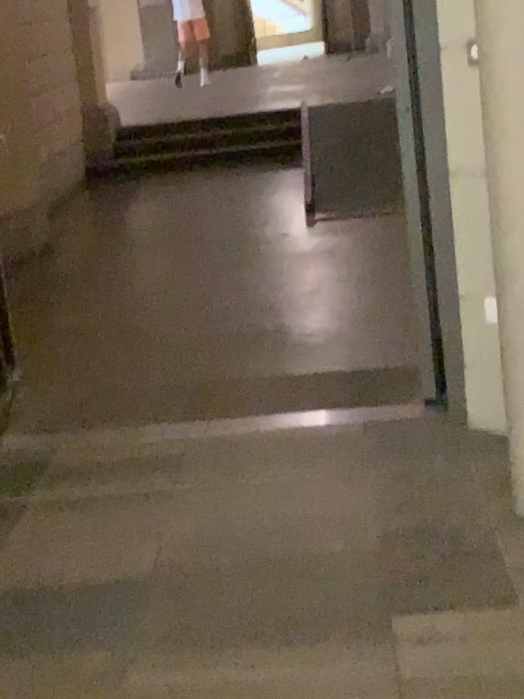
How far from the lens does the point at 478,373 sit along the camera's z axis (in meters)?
4.42

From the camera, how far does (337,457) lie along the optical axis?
4401 millimetres

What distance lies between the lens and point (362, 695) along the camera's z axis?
292 centimetres

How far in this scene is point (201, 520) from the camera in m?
3.96

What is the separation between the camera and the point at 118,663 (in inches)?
124

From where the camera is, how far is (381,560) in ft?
11.8
